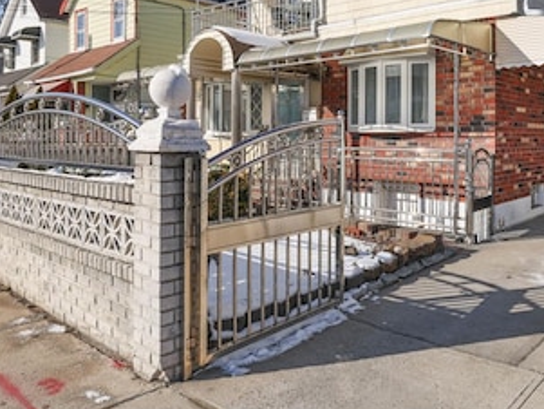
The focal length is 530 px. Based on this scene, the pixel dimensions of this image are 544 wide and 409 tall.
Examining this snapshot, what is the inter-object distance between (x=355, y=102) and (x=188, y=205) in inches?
280

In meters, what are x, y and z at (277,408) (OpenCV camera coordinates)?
(0.06, 1.25, 3.47)

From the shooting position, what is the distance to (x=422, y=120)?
9.12 m

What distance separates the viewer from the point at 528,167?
9028 millimetres

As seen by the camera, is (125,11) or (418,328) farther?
(125,11)

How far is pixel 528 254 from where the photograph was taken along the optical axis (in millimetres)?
6719

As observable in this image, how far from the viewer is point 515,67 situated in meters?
8.11

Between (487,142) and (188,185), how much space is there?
6.02m

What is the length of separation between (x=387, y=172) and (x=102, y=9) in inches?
670

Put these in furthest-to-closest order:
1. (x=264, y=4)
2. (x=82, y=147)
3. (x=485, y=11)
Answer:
(x=264, y=4) → (x=485, y=11) → (x=82, y=147)

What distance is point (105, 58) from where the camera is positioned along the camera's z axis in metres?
19.4

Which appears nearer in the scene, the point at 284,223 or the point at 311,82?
the point at 284,223

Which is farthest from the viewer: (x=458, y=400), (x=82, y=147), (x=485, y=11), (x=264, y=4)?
(x=264, y=4)

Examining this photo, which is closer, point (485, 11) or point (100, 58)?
point (485, 11)

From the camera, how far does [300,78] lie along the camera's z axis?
11.2 m

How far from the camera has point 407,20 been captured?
9.54 meters

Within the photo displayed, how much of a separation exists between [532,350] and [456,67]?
485 cm

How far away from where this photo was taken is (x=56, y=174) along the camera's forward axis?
532 cm

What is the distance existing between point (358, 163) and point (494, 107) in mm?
2868

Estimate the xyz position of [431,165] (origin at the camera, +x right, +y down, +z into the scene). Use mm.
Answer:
(2726, -666, 8689)

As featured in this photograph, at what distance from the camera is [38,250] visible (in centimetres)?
564

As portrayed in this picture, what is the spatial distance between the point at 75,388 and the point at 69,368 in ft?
1.20

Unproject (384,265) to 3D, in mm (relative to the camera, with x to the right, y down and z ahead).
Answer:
(1311, 684, 6052)
